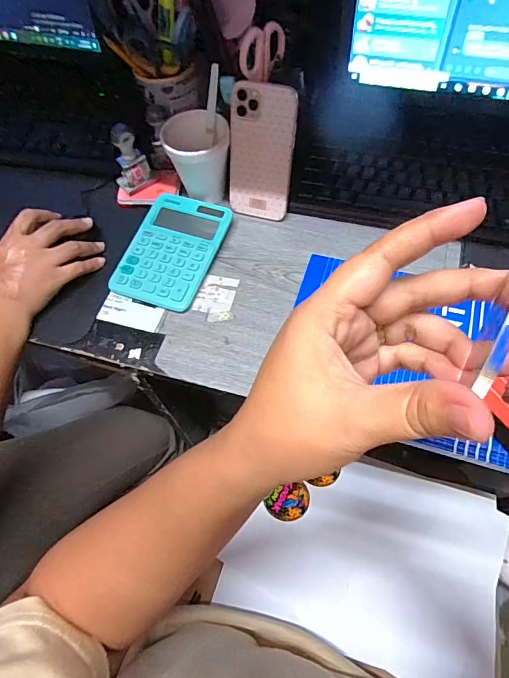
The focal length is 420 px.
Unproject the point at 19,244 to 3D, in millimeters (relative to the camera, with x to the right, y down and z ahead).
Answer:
(-253, -102, 464)

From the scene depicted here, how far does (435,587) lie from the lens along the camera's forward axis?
1.490ft

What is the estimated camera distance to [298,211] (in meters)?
0.524

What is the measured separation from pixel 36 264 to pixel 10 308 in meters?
0.055

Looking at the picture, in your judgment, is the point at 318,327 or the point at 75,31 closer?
the point at 318,327

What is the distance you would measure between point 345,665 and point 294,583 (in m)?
0.092

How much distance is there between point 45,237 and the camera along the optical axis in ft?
1.563

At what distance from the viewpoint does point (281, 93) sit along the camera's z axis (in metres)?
0.447

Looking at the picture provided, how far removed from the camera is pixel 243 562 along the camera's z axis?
0.492m

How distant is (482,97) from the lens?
471 millimetres

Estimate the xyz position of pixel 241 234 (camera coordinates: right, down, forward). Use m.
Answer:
(-0.016, -0.129, 0.527)

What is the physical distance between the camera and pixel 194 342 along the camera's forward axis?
460 millimetres

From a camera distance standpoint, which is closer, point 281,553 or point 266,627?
point 266,627

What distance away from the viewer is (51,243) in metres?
0.481

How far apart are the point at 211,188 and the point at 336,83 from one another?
193 millimetres

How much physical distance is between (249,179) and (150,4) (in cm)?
27.4

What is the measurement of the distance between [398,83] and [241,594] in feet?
2.006

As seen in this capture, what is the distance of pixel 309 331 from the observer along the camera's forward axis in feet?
0.580

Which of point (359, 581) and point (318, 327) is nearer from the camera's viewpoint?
point (318, 327)

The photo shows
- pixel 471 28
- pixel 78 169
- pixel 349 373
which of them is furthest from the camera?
pixel 78 169

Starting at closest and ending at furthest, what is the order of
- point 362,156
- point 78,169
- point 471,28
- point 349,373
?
point 349,373
point 471,28
point 362,156
point 78,169

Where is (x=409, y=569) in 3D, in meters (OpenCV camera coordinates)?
(0.174, 0.258, 0.468)

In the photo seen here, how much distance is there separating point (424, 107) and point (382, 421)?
18.94 inches
